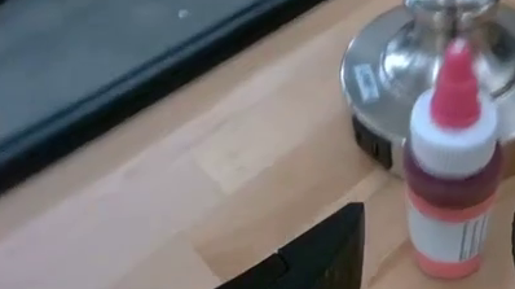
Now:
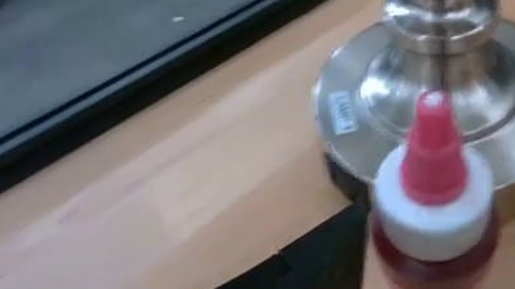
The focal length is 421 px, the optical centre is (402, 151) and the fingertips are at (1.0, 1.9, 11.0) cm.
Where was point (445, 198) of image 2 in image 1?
[465, 123]
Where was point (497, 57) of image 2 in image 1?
[499, 35]
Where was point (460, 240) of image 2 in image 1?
[474, 158]
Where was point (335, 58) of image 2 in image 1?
[357, 38]
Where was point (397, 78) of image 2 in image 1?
[415, 51]
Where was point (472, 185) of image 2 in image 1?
[484, 120]
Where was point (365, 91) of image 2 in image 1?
[386, 64]
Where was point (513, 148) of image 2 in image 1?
[511, 111]
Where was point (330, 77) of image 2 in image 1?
[353, 54]
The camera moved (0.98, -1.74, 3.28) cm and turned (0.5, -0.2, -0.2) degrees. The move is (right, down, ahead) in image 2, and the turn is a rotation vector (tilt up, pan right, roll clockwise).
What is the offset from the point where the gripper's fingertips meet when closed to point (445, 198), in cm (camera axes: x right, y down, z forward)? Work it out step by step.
In image 1: (465, 123)
Lens distortion: small
Without the rotation = (465, 123) rotated by (-0.5, 0.2, 0.2) degrees = (467, 127)
Disparity in y = 127 - 198 = -71 px
Pixels from centre = 127 - 151 = -24 px
Depth = (focal length * move down - pixels from centre * move ahead) / disparity = (421 * (-1.74) - (-24) * 3.28) / (-71) = (-732.54 - (-78.72)) / (-71) = -653.82 / (-71) = 9.2 cm
Right of the camera = (x - centre x) * depth / focal length = (445 - 402) * 9.2 / 421 = 0.9 cm
Down from the camera = (y - centre y) * depth / focal length = (198 - 151) * 9.2 / 421 = 1.0 cm
From the fingertips = (right, down, depth) - fingertips = (0.9, 1.0, 9.2) - (1.0, 1.9, 11.0) = (-0.1, -0.9, -1.8) cm
Would the fingertips close on that exact spot? maybe
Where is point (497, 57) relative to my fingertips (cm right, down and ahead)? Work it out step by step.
In image 1: (499, 35)
Lens distortion: small
Without the rotation = (499, 35) rotated by (-0.5, 0.2, 0.2) degrees = (501, 39)
Disparity in y = 39 - 57 = -18 px
Pixels from centre = 39 - 151 = -112 px
Depth = (focal length * move down - pixels from centre * move ahead) / disparity = (421 * (-1.74) - (-112) * 3.28) / (-18) = (-732.54 - (-367.36)) / (-18) = -365.18 / (-18) = 20.3 cm
Right of the camera = (x - centre x) * depth / focal length = (497 - 402) * 20.3 / 421 = 4.6 cm
Down from the camera = (y - centre y) * depth / focal length = (57 - 151) * 20.3 / 421 = -4.5 cm
From the fingertips = (right, down, depth) - fingertips = (4.6, -4.5, 20.3) - (1.0, 1.9, 11.0) = (3.6, -6.4, 9.3) cm
Would the fingertips close on that exact spot? no
